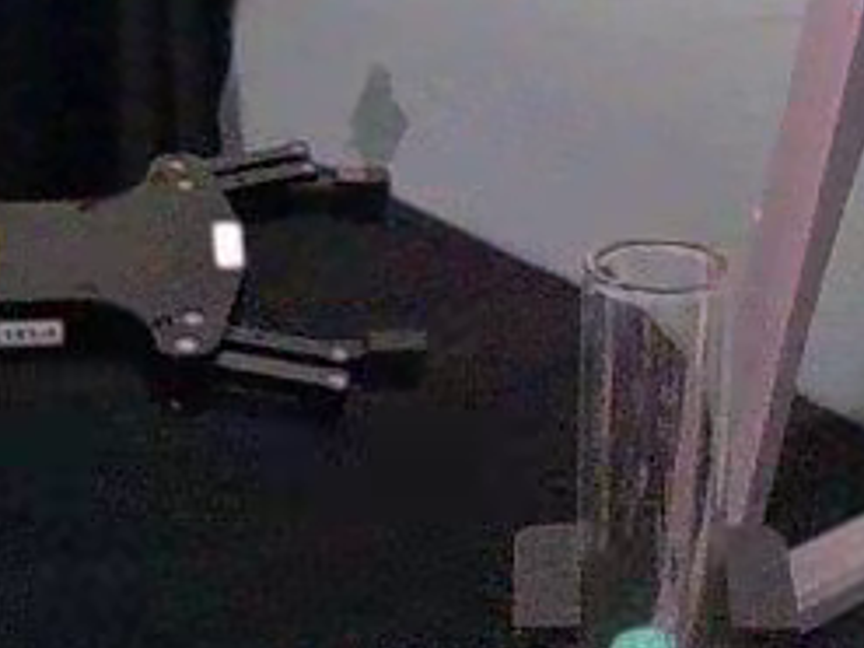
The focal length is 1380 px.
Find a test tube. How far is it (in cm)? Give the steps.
Position in the image: (652, 295)
Opposite edges: (584, 541), (713, 543)
Apparent size = √((713 − 584)² + (543 − 541)²) = 129 px
Physical size ≈ 1.3 cm
Depth = focal length × physical size ÷ apparent size = 1380 × 1.3 ÷ 129 = 13.9 cm
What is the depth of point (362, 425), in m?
0.59
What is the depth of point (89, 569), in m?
0.48
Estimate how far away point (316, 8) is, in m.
0.95
